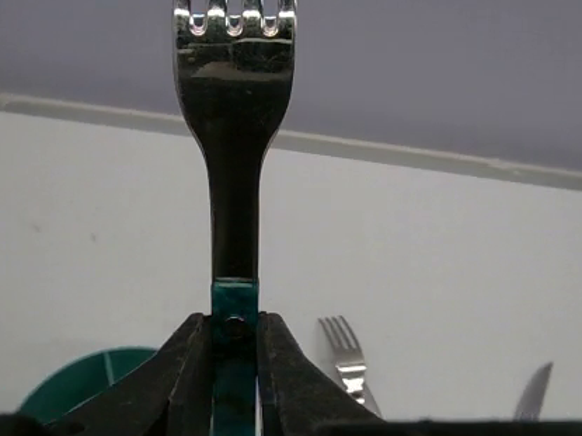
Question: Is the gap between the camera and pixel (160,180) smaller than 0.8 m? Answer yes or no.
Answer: yes

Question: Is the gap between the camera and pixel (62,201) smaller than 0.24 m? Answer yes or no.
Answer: no

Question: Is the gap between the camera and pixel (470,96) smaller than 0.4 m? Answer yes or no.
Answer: no

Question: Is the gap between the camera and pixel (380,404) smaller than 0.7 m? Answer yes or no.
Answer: yes

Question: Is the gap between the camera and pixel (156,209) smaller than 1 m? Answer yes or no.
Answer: yes

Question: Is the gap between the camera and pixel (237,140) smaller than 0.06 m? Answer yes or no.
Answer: no

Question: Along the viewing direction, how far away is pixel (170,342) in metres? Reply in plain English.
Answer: It's about 0.115 m away.

